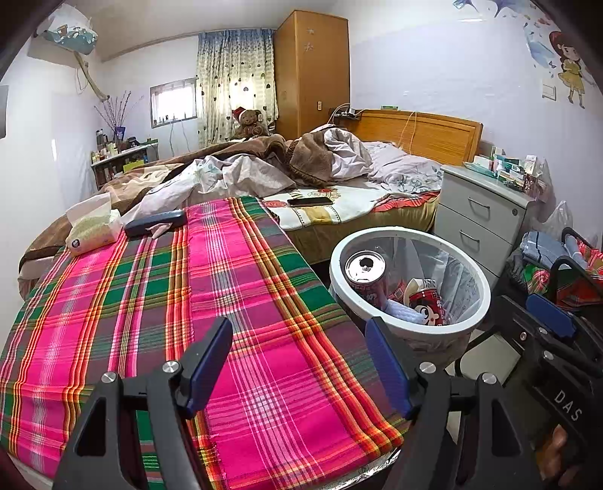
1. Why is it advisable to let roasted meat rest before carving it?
Resting allows the meat to retain more of its juices when it is carved.
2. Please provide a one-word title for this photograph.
Bedroom
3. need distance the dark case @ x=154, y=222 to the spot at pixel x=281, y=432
428 mm
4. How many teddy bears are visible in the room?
One teddy bear
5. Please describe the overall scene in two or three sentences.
The photograph shows a lived-in room with rumpled bedding, a wooden headboard, a tall wooden cabinet and patterned curtains. In the foreground, a brightly coloured plaid cloth covers a flat surface beside a lined bin containing cans. Black gripper fingers with blue pads extend into the view from the bottom edge.
